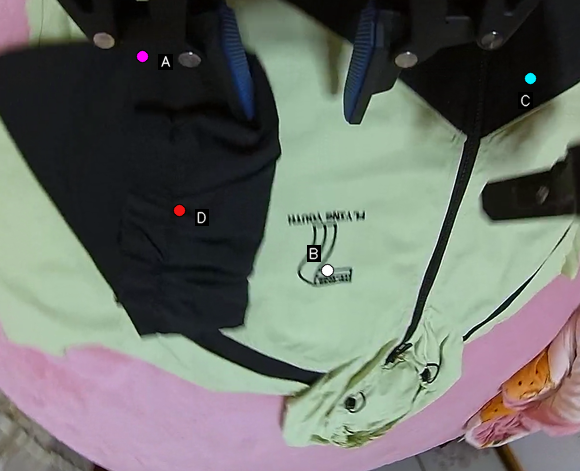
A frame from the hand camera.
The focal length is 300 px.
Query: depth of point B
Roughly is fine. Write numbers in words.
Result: Two hundred eleven millimetres.
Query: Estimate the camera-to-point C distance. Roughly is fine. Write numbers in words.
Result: One hundred forty-eight millimetres.
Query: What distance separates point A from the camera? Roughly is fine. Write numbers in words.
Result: One hundred ten millimetres.
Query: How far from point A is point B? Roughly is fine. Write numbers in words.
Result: One hundred seventy-nine millimetres.
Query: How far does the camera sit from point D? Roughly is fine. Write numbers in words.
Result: One hundred fifty millimetres.
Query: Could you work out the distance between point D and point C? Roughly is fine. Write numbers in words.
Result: Two hundred sixty-seven millimetres.
